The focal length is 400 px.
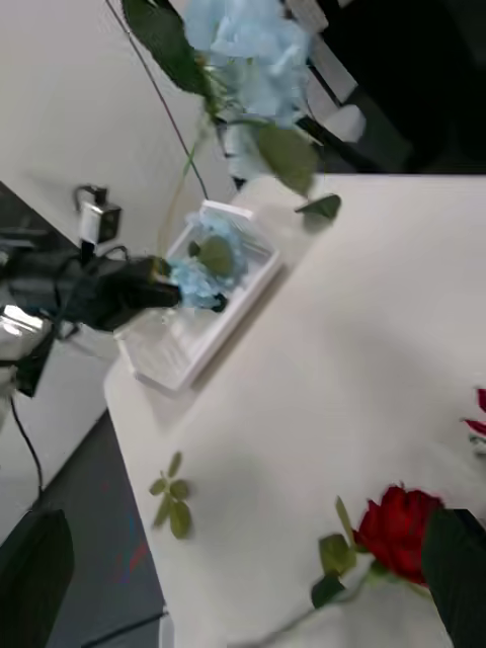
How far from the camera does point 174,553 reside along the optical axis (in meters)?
0.589

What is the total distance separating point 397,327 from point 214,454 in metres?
0.343

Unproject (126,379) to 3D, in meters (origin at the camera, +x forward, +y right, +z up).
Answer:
(1.036, -0.291, -0.140)

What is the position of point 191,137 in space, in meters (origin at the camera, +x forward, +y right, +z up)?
(2.196, -0.255, 1.045)

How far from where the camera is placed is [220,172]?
2334mm

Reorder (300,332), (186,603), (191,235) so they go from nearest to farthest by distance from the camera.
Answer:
(186,603) < (300,332) < (191,235)

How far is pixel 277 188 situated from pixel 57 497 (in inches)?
109.14

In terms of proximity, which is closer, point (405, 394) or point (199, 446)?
point (405, 394)

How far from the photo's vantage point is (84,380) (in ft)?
8.631

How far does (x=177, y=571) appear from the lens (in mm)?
565

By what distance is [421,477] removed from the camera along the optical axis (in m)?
0.397

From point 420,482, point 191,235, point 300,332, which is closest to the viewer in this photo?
point 420,482

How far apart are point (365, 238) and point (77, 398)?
2487mm

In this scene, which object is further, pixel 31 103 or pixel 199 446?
pixel 31 103

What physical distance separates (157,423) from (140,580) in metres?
1.384

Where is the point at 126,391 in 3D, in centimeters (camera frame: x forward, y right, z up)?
(99.5, -28.0, -16.5)

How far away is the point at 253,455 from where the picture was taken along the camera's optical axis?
0.576 m

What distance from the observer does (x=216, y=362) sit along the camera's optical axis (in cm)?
77.0

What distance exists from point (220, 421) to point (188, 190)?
6.382 feet

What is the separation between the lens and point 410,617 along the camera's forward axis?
0.345 m

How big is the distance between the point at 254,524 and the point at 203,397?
274mm

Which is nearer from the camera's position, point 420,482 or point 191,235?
point 420,482

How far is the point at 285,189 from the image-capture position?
0.933 meters
